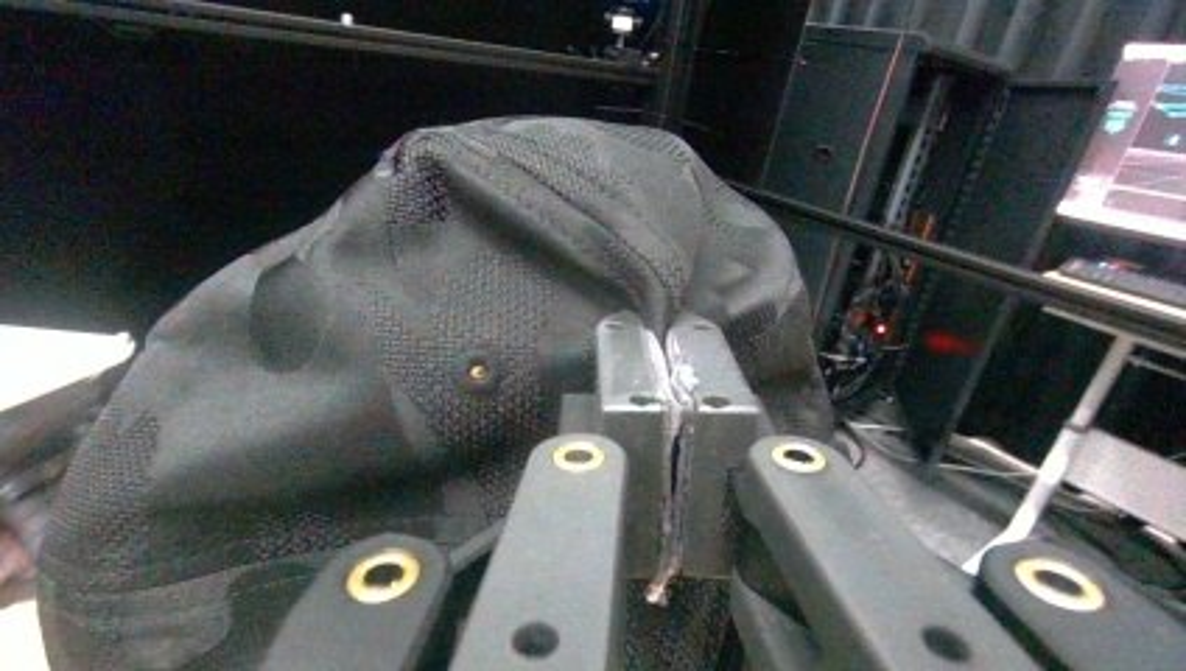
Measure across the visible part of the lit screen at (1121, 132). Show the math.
Actual size ~ 36.3 cm
Endpoints: (1121, 60), (1121, 230)
Size in the image = 230 - 60 = 170 px
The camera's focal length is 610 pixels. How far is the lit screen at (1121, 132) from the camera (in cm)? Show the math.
Distance = focal length * actual size / size in the image = 610 * 36.3 / 170 = 130.3 cm
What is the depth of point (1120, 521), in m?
1.699
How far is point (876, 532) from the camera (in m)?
0.063
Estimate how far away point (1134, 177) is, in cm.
127.4
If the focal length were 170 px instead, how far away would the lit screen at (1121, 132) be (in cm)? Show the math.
Distance = focal length * actual size / size in the image = 170 * 36.3 / 170 = 36.3 cm
